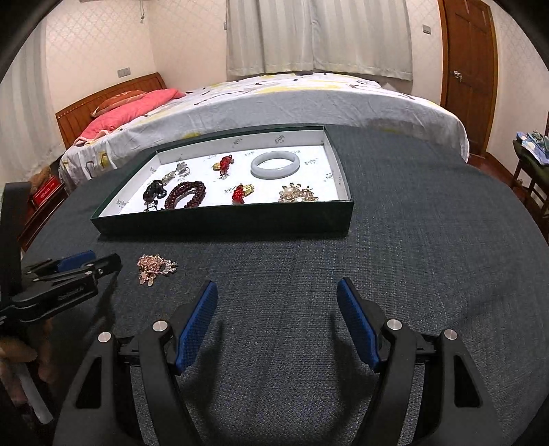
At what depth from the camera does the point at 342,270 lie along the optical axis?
0.518 feet

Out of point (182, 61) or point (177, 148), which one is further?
point (182, 61)

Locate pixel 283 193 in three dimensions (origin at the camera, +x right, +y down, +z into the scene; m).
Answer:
(0.006, -0.040, 0.225)

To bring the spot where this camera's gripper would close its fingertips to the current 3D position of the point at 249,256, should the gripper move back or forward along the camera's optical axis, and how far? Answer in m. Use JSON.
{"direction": "forward", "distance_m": 0.050}

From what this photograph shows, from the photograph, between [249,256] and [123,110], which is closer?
[249,256]

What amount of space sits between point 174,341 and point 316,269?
0.394ft

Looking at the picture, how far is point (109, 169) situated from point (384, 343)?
1.081 m

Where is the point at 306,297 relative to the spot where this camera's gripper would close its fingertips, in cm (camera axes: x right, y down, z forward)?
(2.0, 1.2, 1.7)

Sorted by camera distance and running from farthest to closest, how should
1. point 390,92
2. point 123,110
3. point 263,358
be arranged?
point 123,110 → point 390,92 → point 263,358

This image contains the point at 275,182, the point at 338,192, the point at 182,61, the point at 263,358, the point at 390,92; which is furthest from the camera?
the point at 182,61

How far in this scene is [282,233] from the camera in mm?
194

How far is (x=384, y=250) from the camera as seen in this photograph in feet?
0.543

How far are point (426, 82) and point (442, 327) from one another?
7.156 ft

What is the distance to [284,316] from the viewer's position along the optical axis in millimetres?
137

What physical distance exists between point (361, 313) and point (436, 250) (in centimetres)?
13.5

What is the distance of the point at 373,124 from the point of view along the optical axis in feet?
1.482

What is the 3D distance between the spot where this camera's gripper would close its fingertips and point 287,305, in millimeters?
23

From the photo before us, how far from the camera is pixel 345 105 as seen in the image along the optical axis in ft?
1.461

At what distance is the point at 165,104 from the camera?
3.981 ft

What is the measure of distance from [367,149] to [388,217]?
181 mm

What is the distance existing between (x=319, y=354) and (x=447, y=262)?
14.0 centimetres

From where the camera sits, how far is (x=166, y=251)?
0.636 ft

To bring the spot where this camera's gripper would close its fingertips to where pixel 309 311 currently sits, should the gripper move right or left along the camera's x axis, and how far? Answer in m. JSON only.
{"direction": "right", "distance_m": 0.021}

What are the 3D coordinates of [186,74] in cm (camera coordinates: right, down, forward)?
(-94.2, -159.6, 157.4)

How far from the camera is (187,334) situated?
0.070 meters

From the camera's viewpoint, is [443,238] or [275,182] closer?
[443,238]

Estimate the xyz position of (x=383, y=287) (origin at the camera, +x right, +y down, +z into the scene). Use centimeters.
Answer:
(8.0, 4.3, 14.1)
